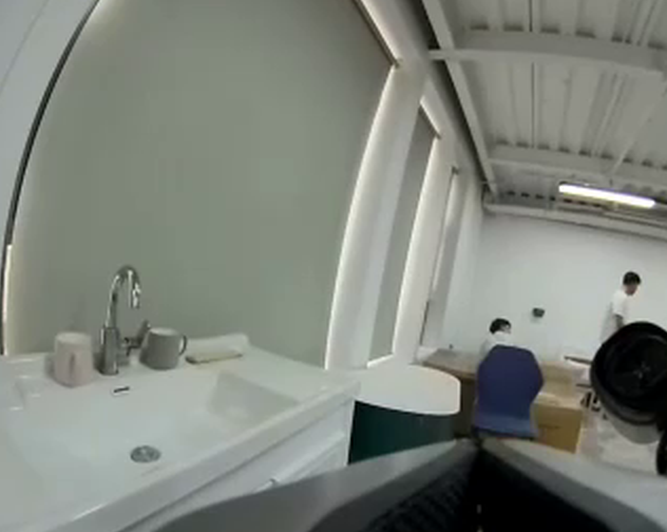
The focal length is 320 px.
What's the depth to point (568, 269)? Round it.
Point (568, 269) sits about 315 centimetres away.
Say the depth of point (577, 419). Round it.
Depth: 152 centimetres.
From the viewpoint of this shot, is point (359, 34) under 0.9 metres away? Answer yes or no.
no
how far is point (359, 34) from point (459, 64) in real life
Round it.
approx 80 centimetres
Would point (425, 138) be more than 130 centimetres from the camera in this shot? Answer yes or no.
yes
